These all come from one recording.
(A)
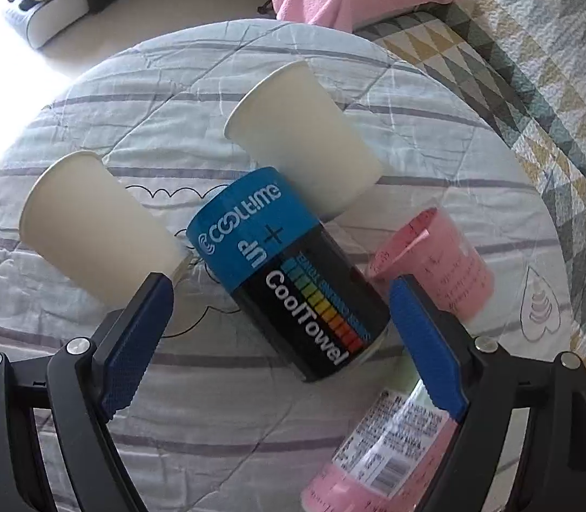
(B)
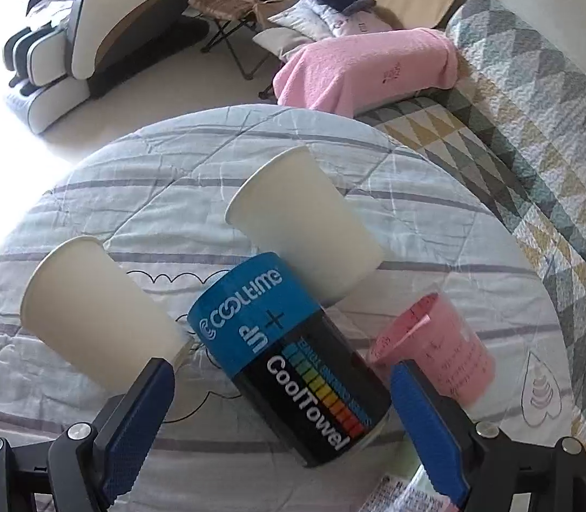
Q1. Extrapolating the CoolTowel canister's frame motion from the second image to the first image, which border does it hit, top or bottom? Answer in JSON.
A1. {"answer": "top"}

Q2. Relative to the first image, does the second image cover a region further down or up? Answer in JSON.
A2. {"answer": "up"}

